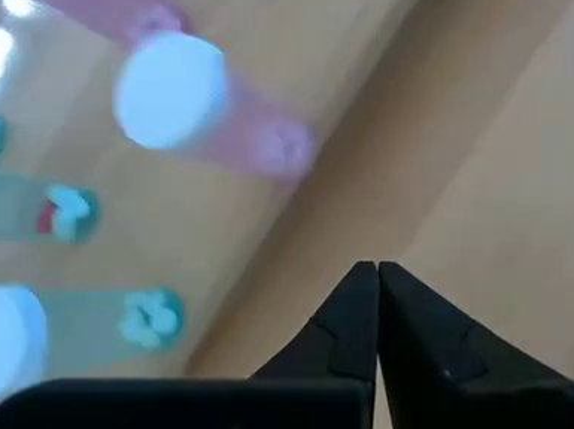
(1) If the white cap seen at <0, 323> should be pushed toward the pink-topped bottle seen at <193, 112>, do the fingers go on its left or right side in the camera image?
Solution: Left.
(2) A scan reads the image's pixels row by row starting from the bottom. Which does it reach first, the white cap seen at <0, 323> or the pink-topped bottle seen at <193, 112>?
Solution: The white cap.
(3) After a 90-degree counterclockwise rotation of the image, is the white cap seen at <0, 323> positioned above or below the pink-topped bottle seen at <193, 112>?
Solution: Below.
